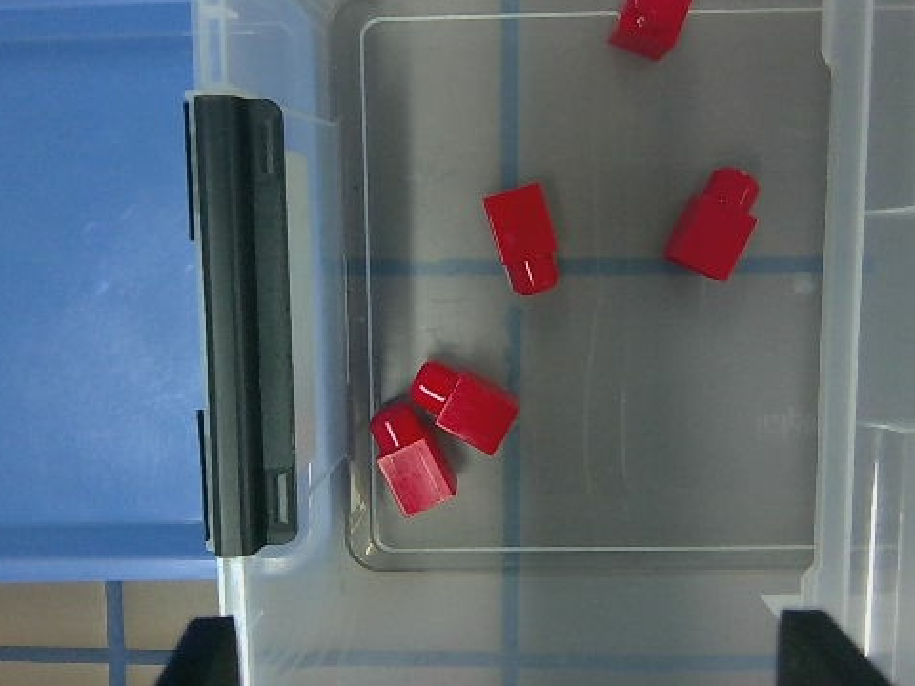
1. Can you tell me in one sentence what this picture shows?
It is a view from above of five red blocks scattered inside a clear plastic container, with a flat blue plastic piece on the left.
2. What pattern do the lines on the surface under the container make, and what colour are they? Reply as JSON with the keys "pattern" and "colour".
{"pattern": "grid", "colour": "blue"}
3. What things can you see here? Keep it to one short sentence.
Red blocks, a clear plastic bin with a dark latch, and a blue lid or tray.
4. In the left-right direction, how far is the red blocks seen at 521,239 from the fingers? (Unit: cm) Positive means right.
3.1
